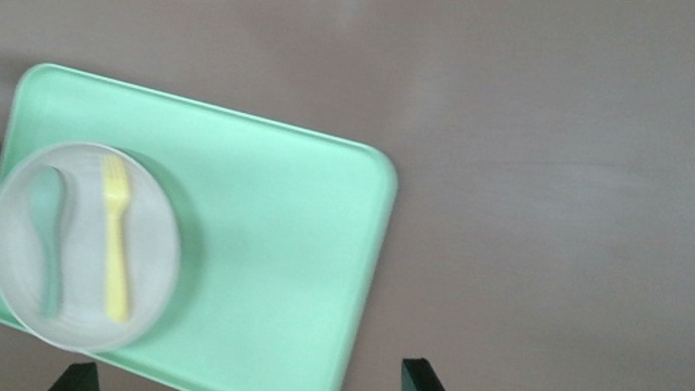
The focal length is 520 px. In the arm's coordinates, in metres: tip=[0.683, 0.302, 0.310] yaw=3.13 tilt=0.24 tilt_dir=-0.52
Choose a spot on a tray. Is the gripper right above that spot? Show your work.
Tray: pixel (283, 206)
Spot straight below the gripper: (342, 248)
Offset right in the image ≈ -0.052 m
Offset up in the image ≈ 0.037 m
Image right, in the arm's axes = (cos(yaw), sin(yaw)) = (cos(3.13), sin(3.13)) = (-1.000, 0.012)
Image up, in the arm's axes = (-sin(yaw), cos(yaw)) = (-0.012, -1.000)
Move = offset right × image right + offset up × image up = -0.052 × (-1.000, 0.012) + 0.037 × (-0.012, -1.000) = (0.052, -0.038) m
Target = tip + move = (0.683, 0.302) + (0.052, -0.038) = (0.735, 0.264) m
Length of the move = √(0.052² + (-0.038)²) = 0.064 m
Lined up (within 0.02 m)? 0.064 ≥ 0.02, so no
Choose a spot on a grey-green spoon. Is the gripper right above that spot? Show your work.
Grey-green spoon: pixel (47, 192)
Spot straight below the gripper: (342, 248)
Offset right in the image ≈ -0.270 m
Offset up in the image ≈ 0.053 m
Image right, in the arm's axes = (cos(yaw), sin(yaw)) = (cos(3.13), sin(3.13)) = (-1.000, 0.012)
Image up, in the arm's axes = (-sin(yaw), cos(yaw)) = (-0.012, -1.000)
Move = offset right × image right + offset up × image up = -0.270 × (-1.000, 0.012) + 0.053 × (-0.012, -1.000) = (0.269, -0.056) m
Target = tip + move = (0.683, 0.302) + (0.269, -0.056) = (0.952, 0.246) m
Length of the move = √(0.269² + (-0.056)²) = 0.275 m
Lined up (within 0.02 m)? 0.275 ≥ 0.02, so no
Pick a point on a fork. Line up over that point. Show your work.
Fork: pixel (114, 176)
Spot straight below the gripper: (342, 248)
Offset right in the image ≈ -0.208 m
Offset up in the image ≈ 0.068 m
Image right, in the arm's axes = (cos(yaw), sin(yaw)) = (cos(3.13), sin(3.13)) = (-1.000, 0.012)
Image up, in the arm's axes = (-sin(yaw), cos(yaw)) = (-0.012, -1.000)
Move = offset right × image right + offset up × image up = -0.208 × (-1.000, 0.012) + 0.068 × (-0.012, -1.000) = (0.207, -0.070) m
Target = tip + move = (0.683, 0.302) + (0.207, -0.070) = (0.890, 0.232) m
Length of the move = √(0.207² + (-0.070)²) = 0.219 m
Lined up before the move (within 0.02 m)? 0.219 ≥ 0.02, so no
